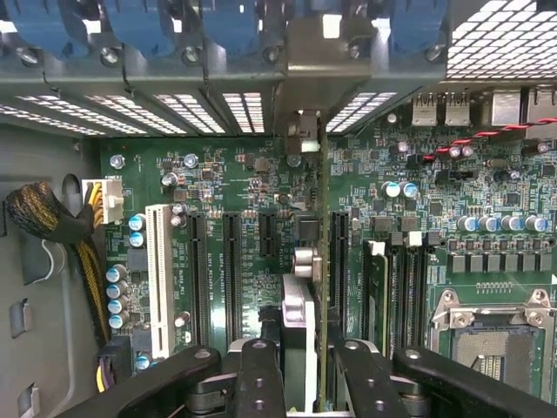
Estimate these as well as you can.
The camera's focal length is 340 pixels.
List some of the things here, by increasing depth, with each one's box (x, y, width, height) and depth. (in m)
black braided power cable: [6, 182, 104, 165]; 0.128 m
green computer motherboard: [102, 125, 455, 277]; 0.200 m

